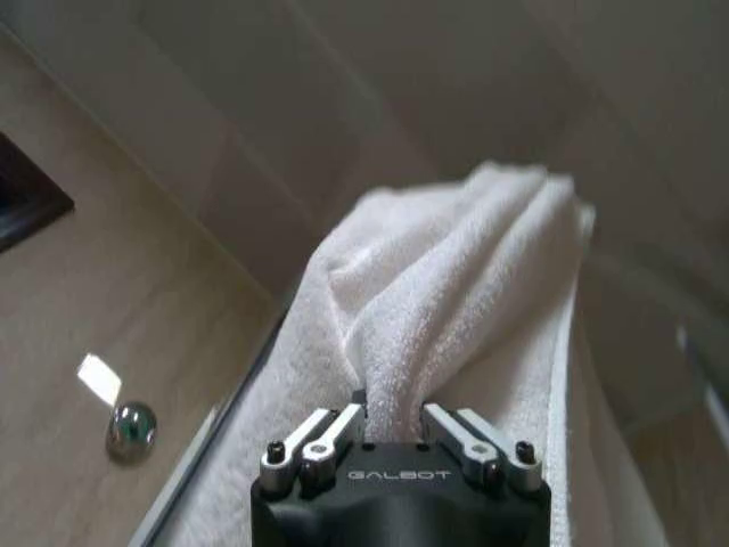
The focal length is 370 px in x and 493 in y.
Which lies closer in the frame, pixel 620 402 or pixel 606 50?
pixel 606 50

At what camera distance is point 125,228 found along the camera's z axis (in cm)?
100.3

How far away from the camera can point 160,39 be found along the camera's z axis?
940mm

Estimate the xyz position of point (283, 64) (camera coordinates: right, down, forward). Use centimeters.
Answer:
(-20.0, -37.8, 86.8)

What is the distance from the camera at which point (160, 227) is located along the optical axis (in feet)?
3.504

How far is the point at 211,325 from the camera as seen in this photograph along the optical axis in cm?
103.0

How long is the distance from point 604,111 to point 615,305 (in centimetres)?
33.6

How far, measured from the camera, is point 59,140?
1002 mm

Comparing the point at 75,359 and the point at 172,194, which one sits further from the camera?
the point at 172,194

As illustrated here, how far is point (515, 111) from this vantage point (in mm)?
754

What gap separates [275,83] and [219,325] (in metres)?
0.515

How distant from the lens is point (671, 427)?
0.892 metres

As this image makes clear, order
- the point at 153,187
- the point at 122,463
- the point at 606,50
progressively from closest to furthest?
the point at 606,50 < the point at 122,463 < the point at 153,187

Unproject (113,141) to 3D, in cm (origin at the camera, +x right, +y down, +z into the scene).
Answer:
(-76.3, -30.7, 110.1)

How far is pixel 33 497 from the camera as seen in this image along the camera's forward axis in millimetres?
670

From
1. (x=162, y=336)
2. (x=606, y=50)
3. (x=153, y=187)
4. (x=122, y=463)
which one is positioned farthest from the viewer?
(x=153, y=187)

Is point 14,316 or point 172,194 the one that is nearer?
point 14,316

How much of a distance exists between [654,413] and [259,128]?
113.9 centimetres

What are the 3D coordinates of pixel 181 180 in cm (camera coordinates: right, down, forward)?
(-55.5, -21.9, 109.7)

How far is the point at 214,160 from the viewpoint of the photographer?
103.5 cm

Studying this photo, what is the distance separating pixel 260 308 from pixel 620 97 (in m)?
0.987

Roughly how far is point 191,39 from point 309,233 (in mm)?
460

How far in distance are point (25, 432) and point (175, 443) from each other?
0.866ft
